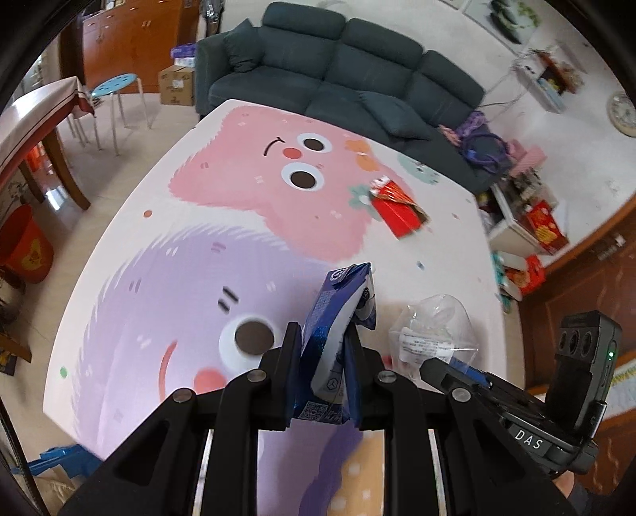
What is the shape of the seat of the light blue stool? The seat of the stool is round.
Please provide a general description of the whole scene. A black gripper holds a blue and white packet above a table printed with colourful cartoon faces, on which a red packet and a clear plastic item also lie. Behind the table, a dark sofa stands against a white wall in a tiled room. A stool, a wooden cabinet and assorted household items are visible around the edges.
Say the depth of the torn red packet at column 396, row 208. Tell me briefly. The torn red packet at column 396, row 208 lies at roughly 13.4 in from the camera.
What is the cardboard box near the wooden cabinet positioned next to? The cardboard box is next to the left end of the sofa.
